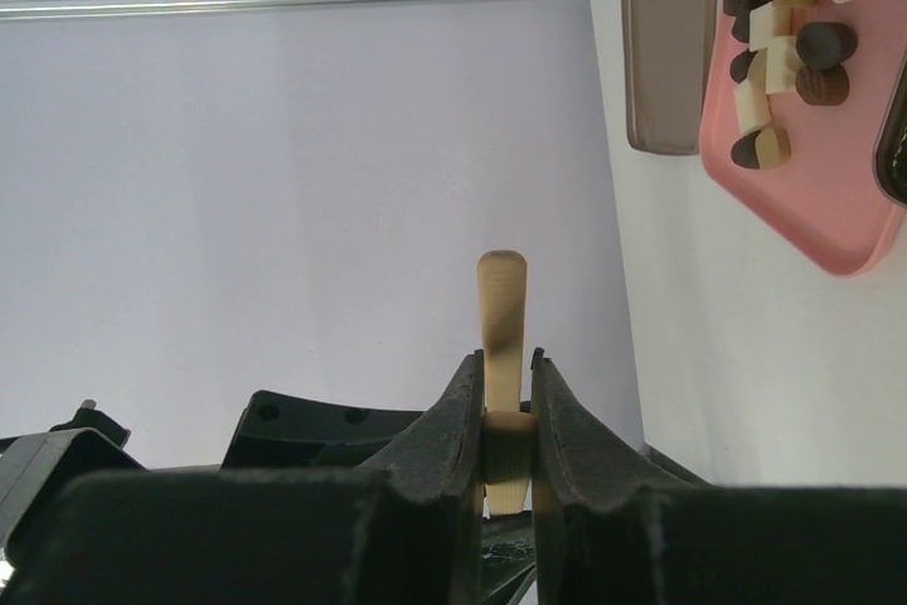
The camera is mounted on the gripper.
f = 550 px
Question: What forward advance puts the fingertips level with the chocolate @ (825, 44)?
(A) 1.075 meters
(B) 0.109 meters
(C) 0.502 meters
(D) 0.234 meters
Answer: (D)

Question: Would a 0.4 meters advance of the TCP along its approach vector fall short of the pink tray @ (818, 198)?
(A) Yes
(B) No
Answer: (B)

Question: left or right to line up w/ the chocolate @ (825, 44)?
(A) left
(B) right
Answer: (B)

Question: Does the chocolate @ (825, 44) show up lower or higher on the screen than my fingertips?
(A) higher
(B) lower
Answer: (A)

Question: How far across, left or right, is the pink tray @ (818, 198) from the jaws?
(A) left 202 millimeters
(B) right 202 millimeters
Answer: (B)

